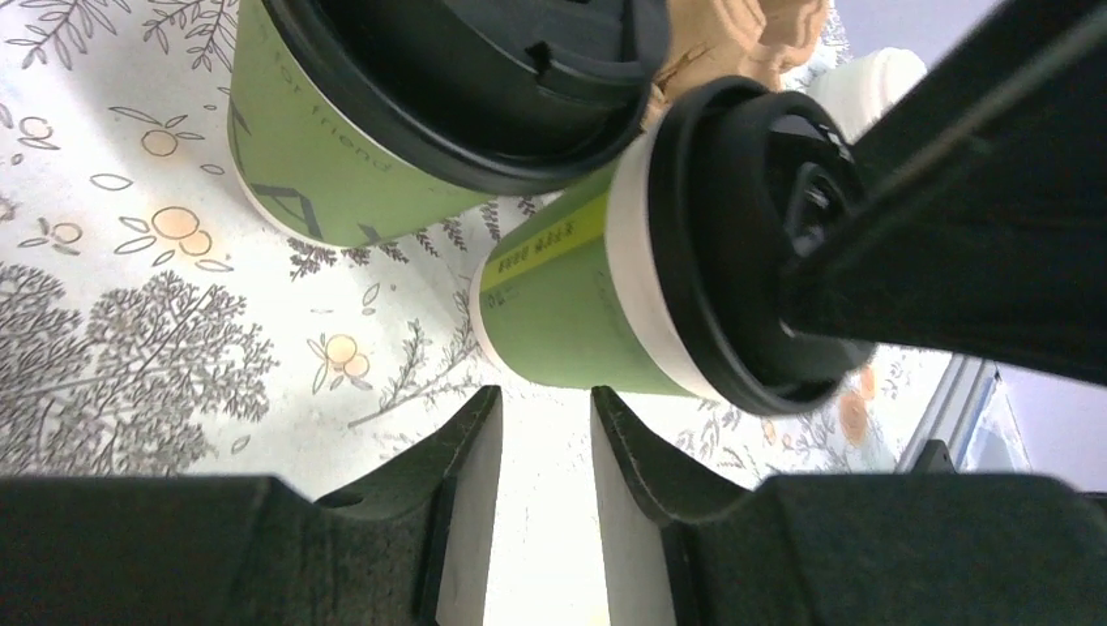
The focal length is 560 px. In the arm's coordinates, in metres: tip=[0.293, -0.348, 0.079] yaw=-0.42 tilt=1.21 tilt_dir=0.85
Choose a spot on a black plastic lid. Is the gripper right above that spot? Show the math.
Black plastic lid: at (494, 88)
Spot straight below the gripper: (430, 405)
Gap right in the picture: about -0.050 m, ignoring height (the point only appears right of the landing spot because of the viewpoint)
Gap up in the picture: about 0.041 m
Picture right, in the arm's axes = (cos(yaw), sin(yaw)) = (cos(-0.42), sin(-0.42)) = (0.913, -0.408)
Picture up, in the arm's axes = (-sin(yaw), cos(yaw)) = (0.408, 0.913)
Move = gap right * picture right + gap up * picture up = -0.050 * (0.913, -0.408) + 0.041 * (0.408, 0.913) = (-0.029, 0.058) m
New position = tip + move = (0.293, -0.348) + (-0.029, 0.058) = (0.264, -0.290) m
Distance to move = sqrt((-0.029)^2 + 0.058^2) = 0.065 m
Lined up (within 0.02 m)? 0.065 >= 0.02, so no
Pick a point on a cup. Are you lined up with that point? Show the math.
Cup: at (620, 292)
Spot straight below the gripper: (430, 405)
Gap right in the picture: about 0.000 m
Gap up in the picture: about 0.021 m
Picture right, in the arm's axes = (cos(yaw), sin(yaw)) = (cos(-0.42), sin(-0.42)) = (0.913, -0.408)
Picture up, in the arm's axes = (-sin(yaw), cos(yaw)) = (0.408, 0.913)
Move = gap right * picture right + gap up * picture up = 0.000 * (0.913, -0.408) + 0.021 * (0.408, 0.913) = (0.009, 0.019) m
New position = tip + move = (0.293, -0.348) + (0.009, 0.019) = (0.302, -0.329) m
Distance to move = sqrt(0.009^2 + 0.019^2) = 0.021 m
Lined up (within 0.02 m)? 0.021 >= 0.02, so no
